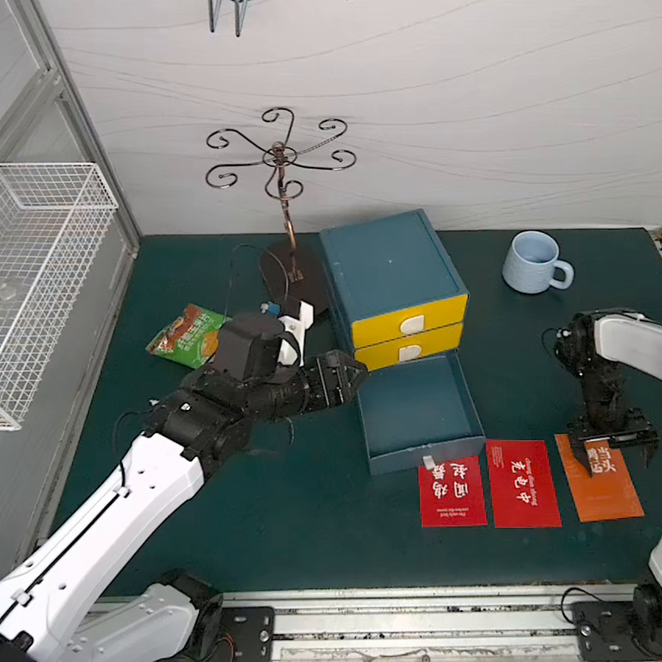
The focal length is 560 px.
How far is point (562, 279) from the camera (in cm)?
110.8
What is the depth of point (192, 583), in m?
0.677
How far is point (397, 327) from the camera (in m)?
0.848
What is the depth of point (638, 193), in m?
1.191
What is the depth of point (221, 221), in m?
1.221
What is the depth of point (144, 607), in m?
0.592
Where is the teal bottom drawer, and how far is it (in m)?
(411, 414), 0.958 m
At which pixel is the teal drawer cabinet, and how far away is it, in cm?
(398, 294), 85.1 cm
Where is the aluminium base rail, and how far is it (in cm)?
(322, 636), 76.2 cm
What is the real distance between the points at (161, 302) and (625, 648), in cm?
94.8
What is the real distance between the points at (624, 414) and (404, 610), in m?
0.420
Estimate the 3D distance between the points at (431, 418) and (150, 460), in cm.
54.9
